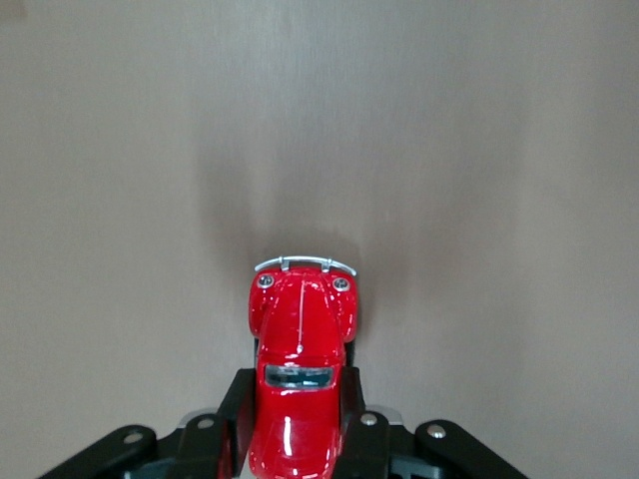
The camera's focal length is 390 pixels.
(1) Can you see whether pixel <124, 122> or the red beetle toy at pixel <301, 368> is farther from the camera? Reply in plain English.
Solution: Pixel <124, 122>, I'd say.
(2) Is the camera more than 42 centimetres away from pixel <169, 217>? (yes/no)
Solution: no
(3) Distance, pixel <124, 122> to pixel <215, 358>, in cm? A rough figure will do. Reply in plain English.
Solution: Roughly 11 centimetres in a straight line.
